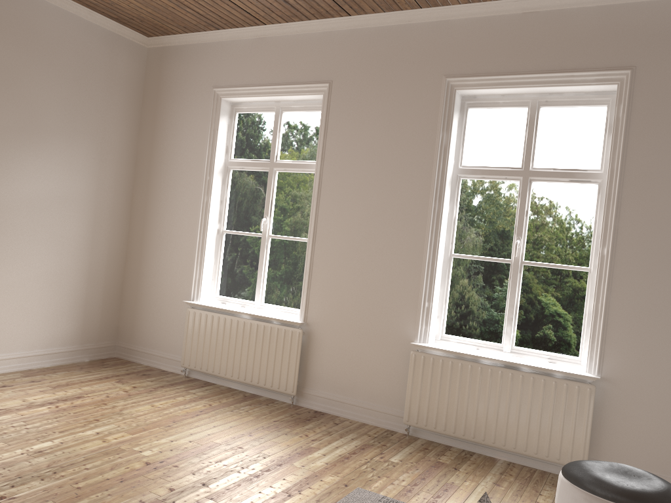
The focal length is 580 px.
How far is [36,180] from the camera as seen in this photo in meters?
4.77

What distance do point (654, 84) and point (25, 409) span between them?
4532 millimetres

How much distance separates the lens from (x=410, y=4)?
13.7ft

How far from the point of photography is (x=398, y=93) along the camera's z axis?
4378mm

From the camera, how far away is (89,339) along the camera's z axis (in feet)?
17.7

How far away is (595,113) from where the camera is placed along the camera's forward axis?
392 cm

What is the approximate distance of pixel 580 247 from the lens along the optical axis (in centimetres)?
392

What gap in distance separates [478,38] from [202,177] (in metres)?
2.62

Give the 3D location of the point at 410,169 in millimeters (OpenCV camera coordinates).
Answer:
(556, -604, 4305)

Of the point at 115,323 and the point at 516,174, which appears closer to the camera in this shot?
the point at 516,174

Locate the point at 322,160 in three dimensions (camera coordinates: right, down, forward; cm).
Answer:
(-11, -73, 466)

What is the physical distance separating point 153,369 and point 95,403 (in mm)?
1177

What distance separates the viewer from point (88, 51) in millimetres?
5083

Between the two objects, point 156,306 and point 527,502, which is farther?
point 156,306

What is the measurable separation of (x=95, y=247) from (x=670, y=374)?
4672 millimetres

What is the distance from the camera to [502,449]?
390 cm

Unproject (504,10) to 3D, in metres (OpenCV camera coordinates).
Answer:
(1.16, -1.66, 4.00)

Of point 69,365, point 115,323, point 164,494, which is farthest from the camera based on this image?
point 115,323

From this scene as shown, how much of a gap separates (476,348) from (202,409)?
6.72ft

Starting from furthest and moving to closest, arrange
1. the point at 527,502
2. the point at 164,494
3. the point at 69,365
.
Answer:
the point at 69,365 → the point at 527,502 → the point at 164,494

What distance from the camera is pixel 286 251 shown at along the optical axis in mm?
5041

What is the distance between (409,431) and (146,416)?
6.04 ft

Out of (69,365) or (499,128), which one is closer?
(499,128)
